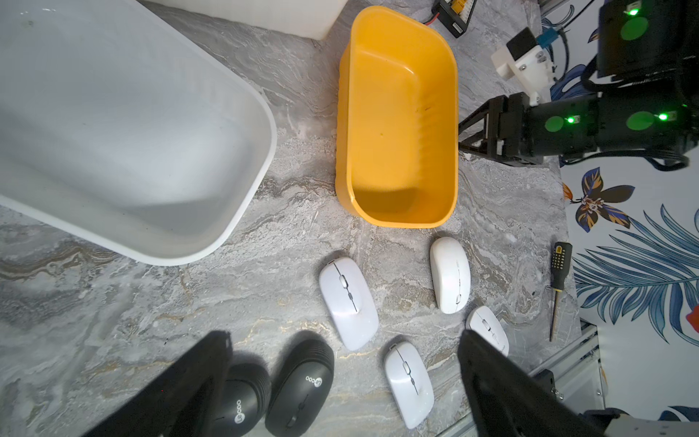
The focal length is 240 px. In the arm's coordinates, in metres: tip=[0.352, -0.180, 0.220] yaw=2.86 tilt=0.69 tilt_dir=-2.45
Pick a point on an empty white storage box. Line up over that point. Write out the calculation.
Empty white storage box: at (114, 114)
Going straight down, the gripper lands at: (269, 271)
Error right in the image ≈ -0.146 m
Error up in the image ≈ 0.148 m
Image right, in the arm's axes = (cos(yaw), sin(yaw)) = (cos(2.86), sin(2.86)) = (-0.961, 0.278)
Image up, in the arm's axes = (-sin(yaw), cos(yaw)) = (-0.278, -0.961)
Move = error right × image right + error up × image up = -0.146 × (-0.961, 0.278) + 0.148 × (-0.278, -0.961) = (0.099, -0.183) m
Goal = tip + move = (0.352, -0.180) + (0.099, -0.183) = (0.451, -0.363) m
Length of the move = √(0.099² + (-0.183)²) = 0.208 m
Lined up before moving (within 0.02 m)? 0.208 ≥ 0.02, so no
